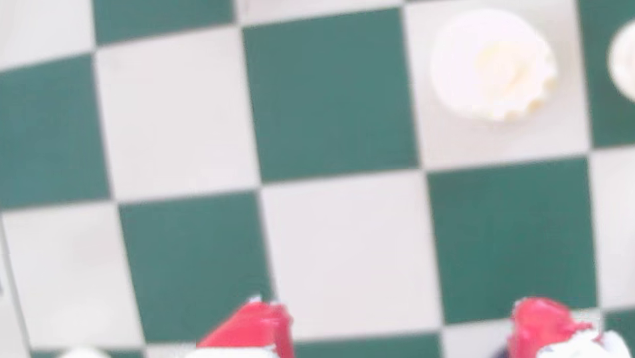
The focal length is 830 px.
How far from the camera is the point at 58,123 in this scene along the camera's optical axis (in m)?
0.191

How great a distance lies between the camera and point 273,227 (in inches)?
7.36

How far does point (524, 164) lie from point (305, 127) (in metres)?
0.049

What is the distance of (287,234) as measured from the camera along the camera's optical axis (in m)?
0.187

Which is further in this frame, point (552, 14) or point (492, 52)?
point (552, 14)

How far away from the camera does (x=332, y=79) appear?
0.589 feet

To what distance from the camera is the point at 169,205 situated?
19.0 centimetres

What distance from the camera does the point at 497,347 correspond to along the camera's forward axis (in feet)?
0.604

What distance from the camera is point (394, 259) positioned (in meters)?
0.184

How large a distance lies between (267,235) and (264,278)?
0.034 ft

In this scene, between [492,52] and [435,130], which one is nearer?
[492,52]

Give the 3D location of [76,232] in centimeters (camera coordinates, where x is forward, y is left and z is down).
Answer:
(19.5, 6.1, 1.3)

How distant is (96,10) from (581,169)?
119 millimetres

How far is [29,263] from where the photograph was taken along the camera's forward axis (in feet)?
0.651

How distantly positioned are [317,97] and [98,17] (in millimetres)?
57

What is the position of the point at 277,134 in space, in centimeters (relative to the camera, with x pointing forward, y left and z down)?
(18.3, 0.9, -1.0)

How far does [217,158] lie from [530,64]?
0.084m

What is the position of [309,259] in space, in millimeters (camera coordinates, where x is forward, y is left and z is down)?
(187, 2, 18)

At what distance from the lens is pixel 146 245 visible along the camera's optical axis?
192mm

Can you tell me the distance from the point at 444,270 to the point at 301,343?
0.038 meters
